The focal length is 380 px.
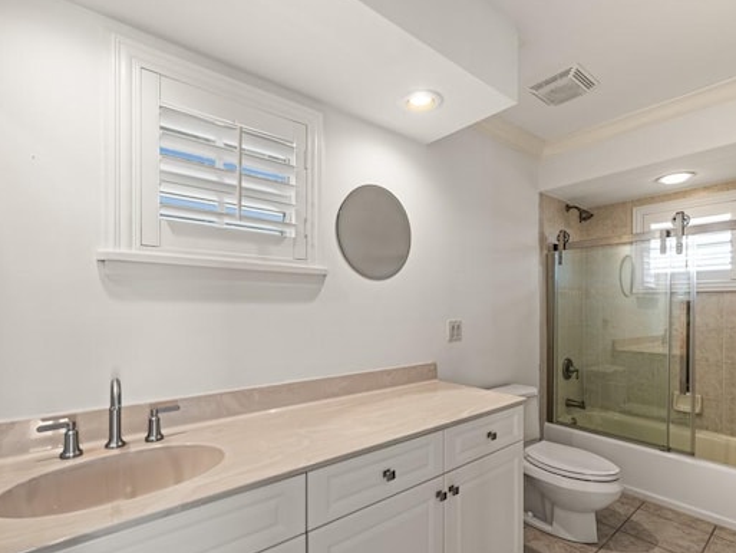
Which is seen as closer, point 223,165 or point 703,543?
point 223,165

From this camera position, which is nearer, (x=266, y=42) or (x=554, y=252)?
(x=266, y=42)

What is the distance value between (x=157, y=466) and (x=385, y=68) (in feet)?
5.15

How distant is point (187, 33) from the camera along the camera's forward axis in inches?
53.0

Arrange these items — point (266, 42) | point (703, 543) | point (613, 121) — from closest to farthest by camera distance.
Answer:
point (266, 42), point (703, 543), point (613, 121)

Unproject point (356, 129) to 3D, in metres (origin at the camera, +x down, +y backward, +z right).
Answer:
(-0.71, -1.88, -0.05)

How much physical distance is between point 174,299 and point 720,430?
3614 millimetres

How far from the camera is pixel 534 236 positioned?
2876mm

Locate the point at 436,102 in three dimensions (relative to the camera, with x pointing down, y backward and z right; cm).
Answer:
(-77, -170, 31)

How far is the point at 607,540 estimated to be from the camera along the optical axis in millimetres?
1951

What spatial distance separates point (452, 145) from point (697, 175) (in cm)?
176

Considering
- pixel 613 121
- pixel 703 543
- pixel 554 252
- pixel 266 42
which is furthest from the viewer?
pixel 554 252

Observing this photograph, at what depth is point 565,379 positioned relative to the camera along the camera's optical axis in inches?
113

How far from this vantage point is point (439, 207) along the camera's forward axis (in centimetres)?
223

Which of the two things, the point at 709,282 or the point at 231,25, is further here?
the point at 709,282

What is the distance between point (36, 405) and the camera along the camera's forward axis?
1130mm

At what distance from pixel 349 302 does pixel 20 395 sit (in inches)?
45.5

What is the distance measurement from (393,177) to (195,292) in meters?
1.14

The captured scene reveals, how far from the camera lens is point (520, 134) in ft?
8.73

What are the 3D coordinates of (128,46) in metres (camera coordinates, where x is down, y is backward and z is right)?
(-0.74, -1.30, -0.78)

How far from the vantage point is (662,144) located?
7.48 ft

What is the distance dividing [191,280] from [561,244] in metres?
2.65

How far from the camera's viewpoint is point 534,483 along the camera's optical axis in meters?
2.07
